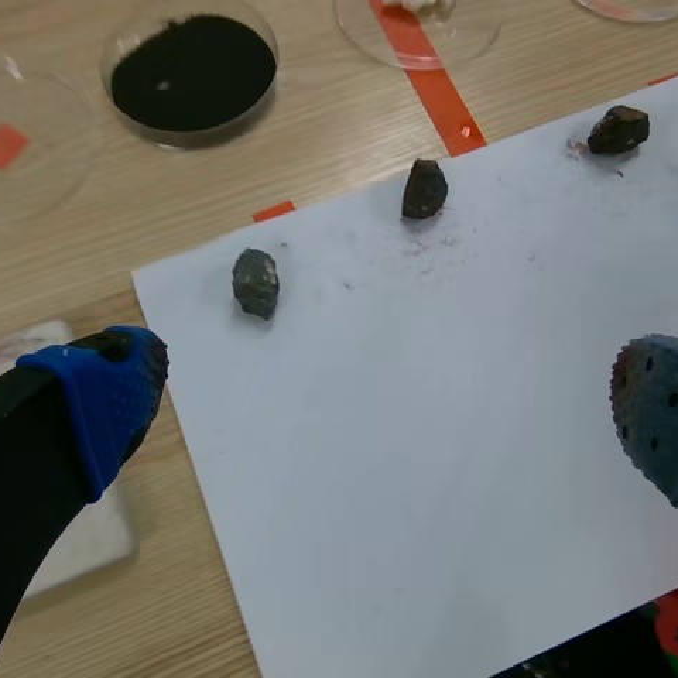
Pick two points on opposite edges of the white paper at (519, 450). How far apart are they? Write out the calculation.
Real span ≈ 18.3 cm
Opposite edges: (439, 217), (582, 630)
Span in pixels = sqrt((582 - 439)^2 + (630 - 217)^2) = 437 px
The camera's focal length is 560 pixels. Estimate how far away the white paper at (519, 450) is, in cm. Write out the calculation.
Depth = focal length * real span / span in pixels = 560 * 18.3 / 437 = 23.5 cm
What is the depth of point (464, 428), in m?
0.233
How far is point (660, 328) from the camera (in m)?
0.247
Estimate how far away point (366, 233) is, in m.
0.259
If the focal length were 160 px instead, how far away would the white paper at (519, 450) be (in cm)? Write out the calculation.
Depth = focal length * real span / span in pixels = 160 * 18.3 / 437 = 6.7 cm
